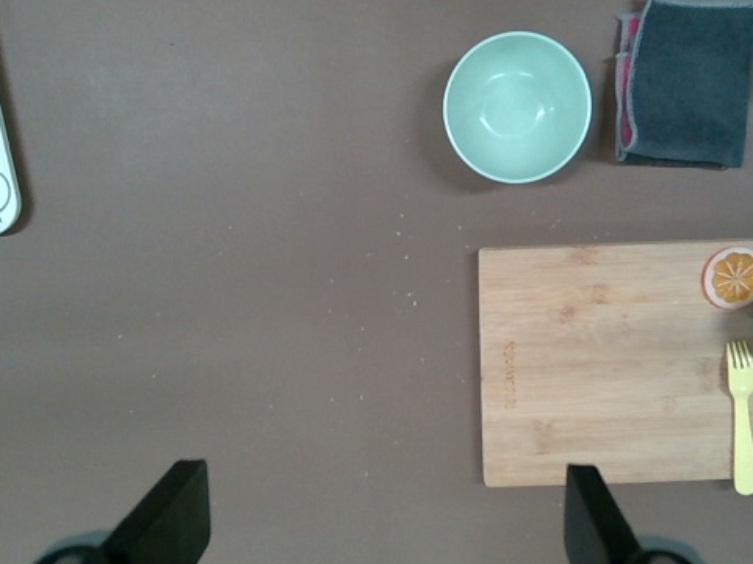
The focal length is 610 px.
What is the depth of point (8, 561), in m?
0.637
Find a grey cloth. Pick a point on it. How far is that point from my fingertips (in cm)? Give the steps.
Where the fingertips would meet: at (392, 478), depth ~ 16.4 cm
Grey cloth: at (688, 82), depth ~ 52.1 cm
Forward = object depth - fingertip depth = 52.1 - 16.4 = 35.7 cm
Right of the fingertips ~ 23.1 cm
Down from the fingertips ~ -21.2 cm
Distance = sqrt(forward**2 + right**2 + down**2) = sqrt(35.7**2 + 23.1**2 + (-21.2)**2) = 47.5 cm
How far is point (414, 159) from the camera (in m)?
0.555
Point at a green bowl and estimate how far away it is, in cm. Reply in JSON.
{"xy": [517, 105], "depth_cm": 53.0}
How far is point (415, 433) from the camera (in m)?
0.604
